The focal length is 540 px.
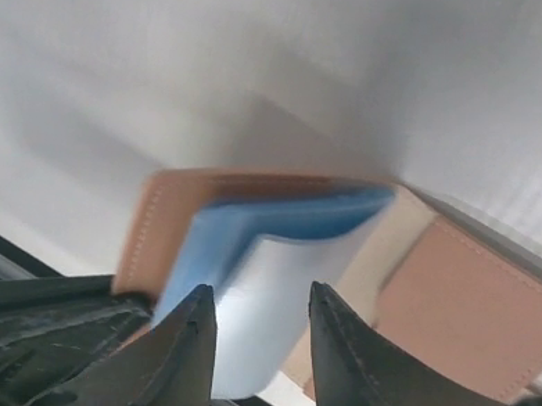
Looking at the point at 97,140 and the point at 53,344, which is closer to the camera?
the point at 53,344

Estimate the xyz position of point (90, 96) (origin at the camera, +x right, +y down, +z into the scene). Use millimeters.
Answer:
(-71, -42, 216)

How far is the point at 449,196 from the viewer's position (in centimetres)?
17.2

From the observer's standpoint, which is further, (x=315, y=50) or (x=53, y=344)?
(x=315, y=50)

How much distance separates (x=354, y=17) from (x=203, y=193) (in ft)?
0.24

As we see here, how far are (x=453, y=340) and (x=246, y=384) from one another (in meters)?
0.08

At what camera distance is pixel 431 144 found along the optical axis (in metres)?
0.17

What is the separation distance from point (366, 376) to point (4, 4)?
20.7 centimetres

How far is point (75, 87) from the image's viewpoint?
0.713ft

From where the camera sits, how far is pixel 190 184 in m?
0.13

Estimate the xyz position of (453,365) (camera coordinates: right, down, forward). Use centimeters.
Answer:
(6.7, 6.0, 19.6)

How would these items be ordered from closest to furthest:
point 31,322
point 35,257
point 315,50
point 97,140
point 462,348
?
1. point 31,322
2. point 315,50
3. point 462,348
4. point 97,140
5. point 35,257

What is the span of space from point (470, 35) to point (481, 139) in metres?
0.03

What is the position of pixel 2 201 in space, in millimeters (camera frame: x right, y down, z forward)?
(-134, -1, 269)

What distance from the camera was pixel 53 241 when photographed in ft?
0.87

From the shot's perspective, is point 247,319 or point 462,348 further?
point 462,348

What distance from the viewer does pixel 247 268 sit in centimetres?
14.3

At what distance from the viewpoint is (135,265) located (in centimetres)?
14.8

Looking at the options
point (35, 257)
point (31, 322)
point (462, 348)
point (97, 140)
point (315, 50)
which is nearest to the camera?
point (31, 322)

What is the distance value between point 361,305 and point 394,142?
6.5 cm

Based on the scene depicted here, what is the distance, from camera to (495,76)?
0.503ft

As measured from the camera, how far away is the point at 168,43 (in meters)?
0.19
